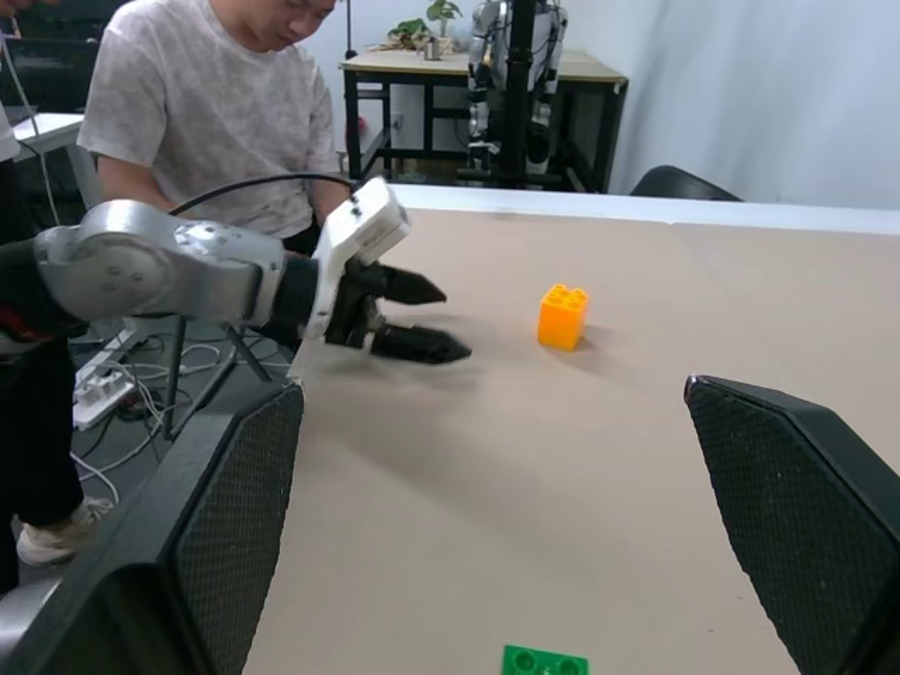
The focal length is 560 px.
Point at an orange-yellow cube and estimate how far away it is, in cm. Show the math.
Location: (564, 308)
Edges: (555, 346), (568, 288)
Size in pixels = sqrt((568 - 555)^2 + (346 - 288)^2) = 59 px
Real size: about 4.6 cm
Depth = focal length * real size / size in pixels = 560 * 4.6 / 59 = 43.7 cm
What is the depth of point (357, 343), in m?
0.405
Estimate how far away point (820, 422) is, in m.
0.073
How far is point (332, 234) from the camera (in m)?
0.378
